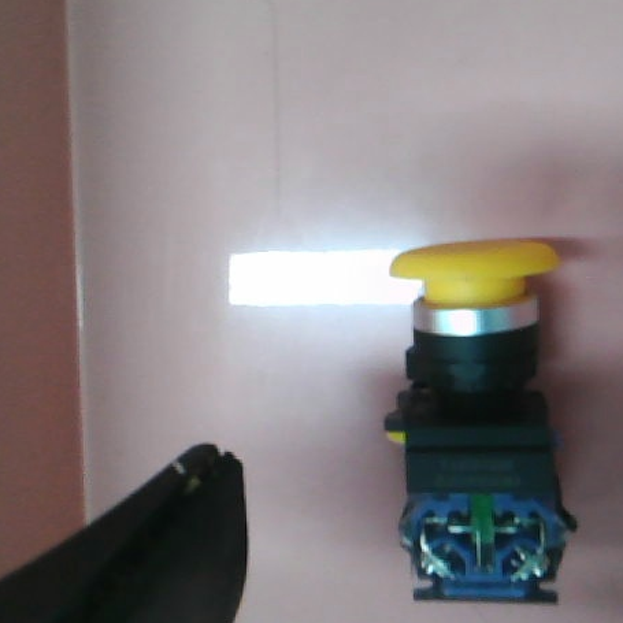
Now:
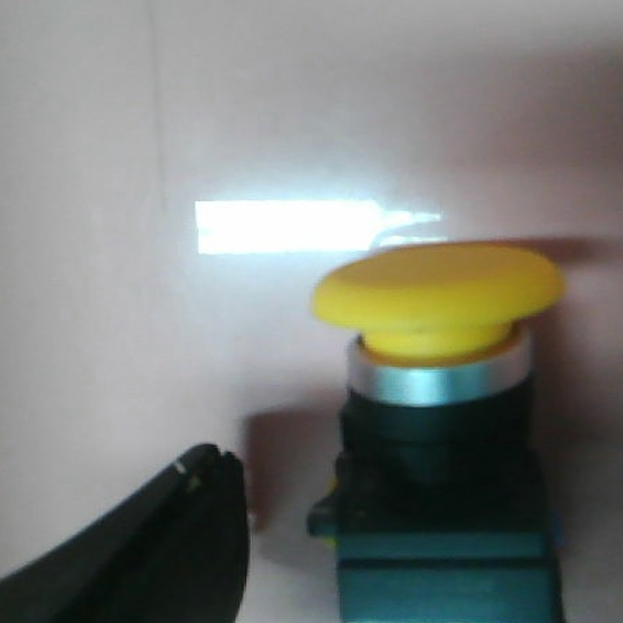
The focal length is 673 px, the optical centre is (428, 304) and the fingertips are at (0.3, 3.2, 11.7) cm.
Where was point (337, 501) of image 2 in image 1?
[402, 413]
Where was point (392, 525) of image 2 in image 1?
[443, 422]
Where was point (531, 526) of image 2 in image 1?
[539, 423]
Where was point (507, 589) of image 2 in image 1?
[522, 467]
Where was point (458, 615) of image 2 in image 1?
[488, 487]
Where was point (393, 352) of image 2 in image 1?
[445, 301]
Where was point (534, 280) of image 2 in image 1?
[540, 254]
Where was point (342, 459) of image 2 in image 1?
[404, 390]
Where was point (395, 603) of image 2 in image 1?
[444, 477]
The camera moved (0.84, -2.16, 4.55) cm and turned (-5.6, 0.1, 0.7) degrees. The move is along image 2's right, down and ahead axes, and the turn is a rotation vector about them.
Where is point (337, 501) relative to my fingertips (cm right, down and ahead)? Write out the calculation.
In image 1: (402, 413)
Lens distortion: small
With the camera's turn undone = (402, 413) rotated by (5.6, -0.1, -0.7) degrees = (402, 347)
Disparity in y = 347 - 501 = -154 px
Pixels from centre = 347 - 304 = 43 px
Depth = (focal length · move down - pixels from centre · move ahead) / disparity = (673 · (-2.16) - 43 · 4.55) / (-154) = (-1453.68 - 195.65) / (-154) = -1649.33 / (-154) = 10.7 cm
Right of the camera = (x - centre x) · depth / focal length = (337 - 428) · 10.7 / 673 = -1.4 cm
Down from the camera = (y - centre y) · depth / focal length = (501 - 304) · 10.7 / 673 = 3.1 cm
Offset = (right, down, depth) - fingertips = (-1.4, 3.1, 10.7) - (0.3, 3.2, 11.7) = (-1.7, -0.1, -1.0) cm
Would closing now pinch that exact spot? yes
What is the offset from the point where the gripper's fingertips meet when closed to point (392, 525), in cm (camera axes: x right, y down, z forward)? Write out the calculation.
In image 1: (443, 422)
Lens distortion: small
With the camera's turn undone = (443, 422) rotated by (5.6, -0.1, -0.7) degrees = (443, 355)
Disparity in y = 355 - 525 = -170 px
Pixels from centre = 355 - 304 = 51 px
Depth = (focal length · move down - pixels from centre · move ahead) / disparity = (673 · (-2.16) - 51 · 4.55) / (-170) = (-1453.68 - 232.05) / (-170) = -1685.73 / (-170) = 9.9 cm
Right of the camera = (x - centre x) · depth / focal length = (392 - 428) · 9.9 / 673 = -0.5 cm
Down from the camera = (y - centre y) · depth / focal length = (525 - 304) · 9.9 / 673 = 3.3 cm
Offset = (right, down, depth) - fingertips = (-0.5, 3.3, 9.9) - (0.3, 3.2, 11.7) = (-0.8, 0.1, -1.8) cm
Would closing now pinch that exact spot? yes
